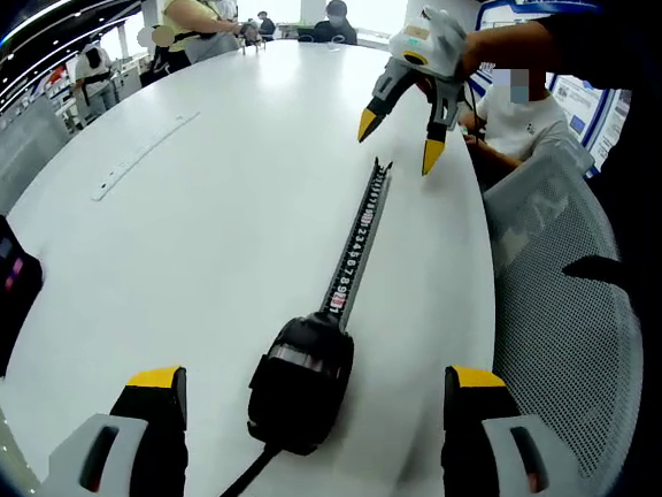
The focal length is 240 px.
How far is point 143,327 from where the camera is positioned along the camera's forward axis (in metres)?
0.173

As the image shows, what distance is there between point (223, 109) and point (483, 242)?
560 millimetres

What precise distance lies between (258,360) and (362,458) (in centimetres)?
12.1

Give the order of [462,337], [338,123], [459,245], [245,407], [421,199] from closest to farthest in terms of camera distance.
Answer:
[245,407], [462,337], [459,245], [421,199], [338,123]

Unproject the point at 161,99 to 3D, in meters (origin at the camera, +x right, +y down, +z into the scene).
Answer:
(-0.534, -0.487, 0.525)

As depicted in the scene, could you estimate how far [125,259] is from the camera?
21.2 cm

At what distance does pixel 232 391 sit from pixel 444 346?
0.193 meters

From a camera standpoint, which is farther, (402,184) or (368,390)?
(402,184)

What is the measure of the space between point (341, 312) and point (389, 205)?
160mm

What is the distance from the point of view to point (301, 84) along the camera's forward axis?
0.566 m

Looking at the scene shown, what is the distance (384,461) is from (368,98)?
27.31 inches

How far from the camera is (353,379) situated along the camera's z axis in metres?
0.179

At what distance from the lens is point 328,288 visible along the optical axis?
8.38 inches

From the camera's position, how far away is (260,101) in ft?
1.543

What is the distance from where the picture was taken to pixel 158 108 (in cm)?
47.5

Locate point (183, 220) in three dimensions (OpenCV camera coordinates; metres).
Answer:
(-0.177, -0.036, 0.252)

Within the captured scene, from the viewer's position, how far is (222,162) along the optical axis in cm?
32.2

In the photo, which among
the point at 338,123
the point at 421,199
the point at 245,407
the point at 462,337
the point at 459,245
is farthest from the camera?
the point at 338,123

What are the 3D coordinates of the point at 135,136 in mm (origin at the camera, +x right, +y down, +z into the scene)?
(-452, -270, 382)

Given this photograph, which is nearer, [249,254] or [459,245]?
[249,254]

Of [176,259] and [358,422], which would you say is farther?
[176,259]

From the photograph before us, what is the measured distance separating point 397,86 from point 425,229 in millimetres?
193

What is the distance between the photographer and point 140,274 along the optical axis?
0.672 ft
